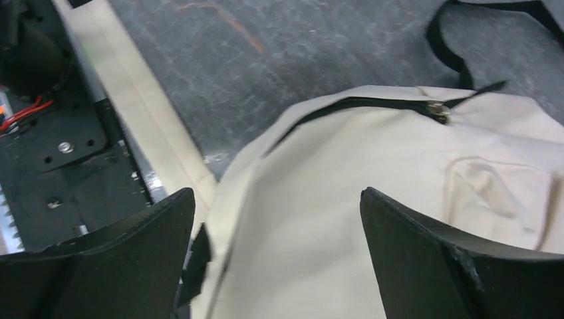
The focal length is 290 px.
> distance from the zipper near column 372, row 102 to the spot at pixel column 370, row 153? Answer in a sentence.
The Euclidean distance from the zipper near column 372, row 102 to the spot at pixel column 370, row 153 measures 4.5 cm.
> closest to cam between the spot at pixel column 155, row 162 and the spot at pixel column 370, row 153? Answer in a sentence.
Of the spot at pixel column 155, row 162 and the spot at pixel column 370, row 153, the camera is closer to the spot at pixel column 370, row 153.
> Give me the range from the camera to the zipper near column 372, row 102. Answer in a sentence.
Relative to the camera, the zipper near column 372, row 102 sits at a depth of 25.5 cm.
